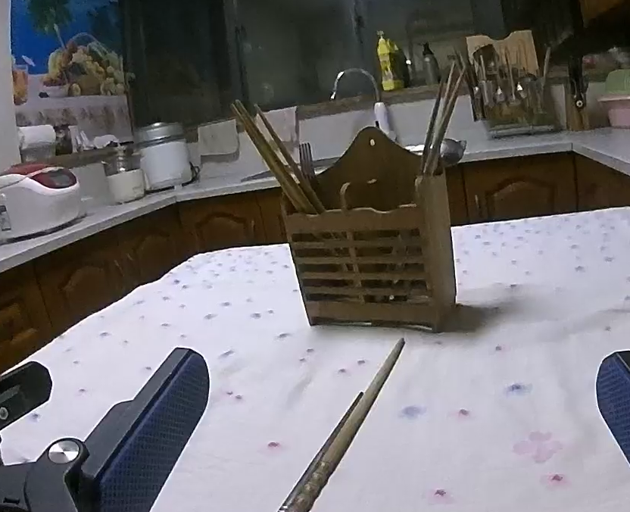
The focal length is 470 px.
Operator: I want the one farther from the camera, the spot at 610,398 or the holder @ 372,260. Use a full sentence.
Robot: Comparing the holder @ 372,260 and the spot at 610,398, the more distant object is the holder @ 372,260.
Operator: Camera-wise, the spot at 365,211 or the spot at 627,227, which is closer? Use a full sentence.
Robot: Between the spot at 627,227 and the spot at 365,211, the nearer to the camera turns out to be the spot at 365,211.
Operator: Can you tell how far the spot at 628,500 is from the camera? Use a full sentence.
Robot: Looking through the camera, the spot at 628,500 is about 16.5 cm away.
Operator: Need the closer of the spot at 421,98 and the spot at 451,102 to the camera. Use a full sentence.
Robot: For the spot at 421,98 versus the spot at 451,102, closer to the camera is the spot at 451,102.
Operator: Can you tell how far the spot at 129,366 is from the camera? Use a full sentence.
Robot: In camera coordinates, the spot at 129,366 has a depth of 44.2 cm.
